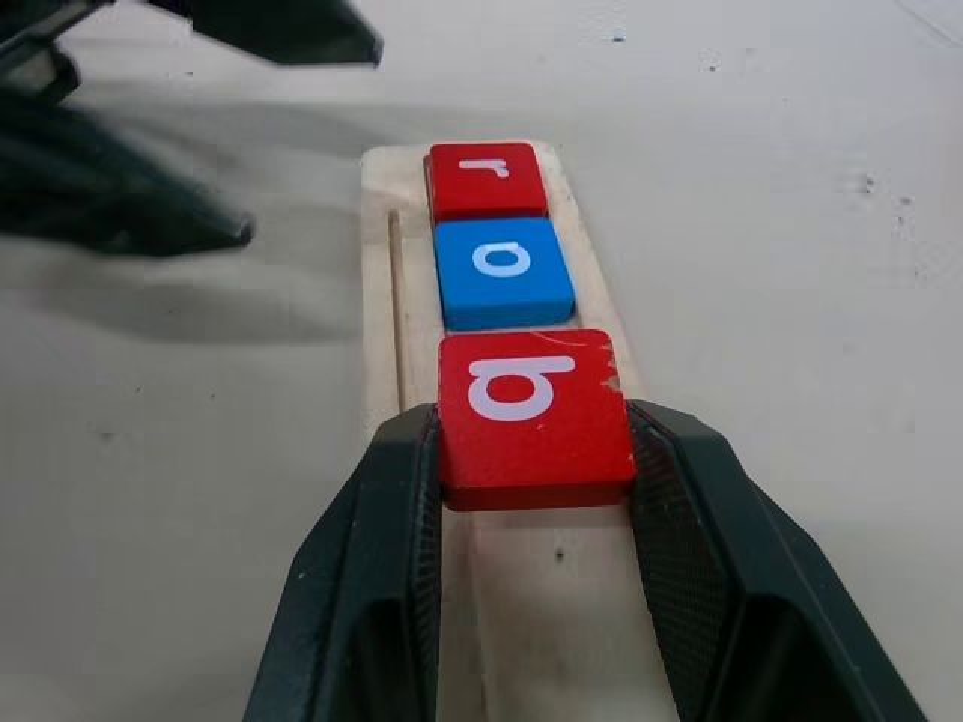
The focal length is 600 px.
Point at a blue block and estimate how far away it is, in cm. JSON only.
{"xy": [503, 274], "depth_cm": 14.3}
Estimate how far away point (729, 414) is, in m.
0.13
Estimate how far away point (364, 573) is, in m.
0.06
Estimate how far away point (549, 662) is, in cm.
9.6
